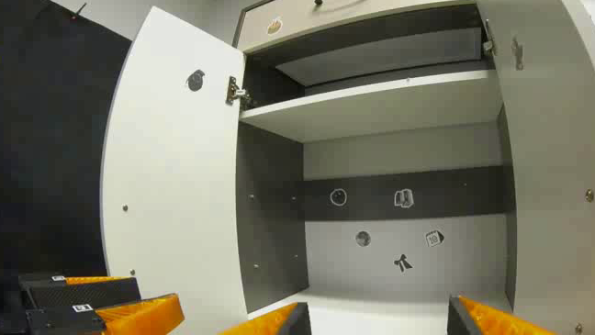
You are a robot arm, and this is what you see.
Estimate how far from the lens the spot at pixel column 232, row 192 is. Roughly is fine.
0.55 m
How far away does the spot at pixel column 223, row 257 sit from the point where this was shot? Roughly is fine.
0.50 m
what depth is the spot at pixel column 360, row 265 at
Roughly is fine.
0.66 m
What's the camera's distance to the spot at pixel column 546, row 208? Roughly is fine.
0.18 m
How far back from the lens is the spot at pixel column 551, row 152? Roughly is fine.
0.17 m
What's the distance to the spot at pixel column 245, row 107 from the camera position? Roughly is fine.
0.61 m
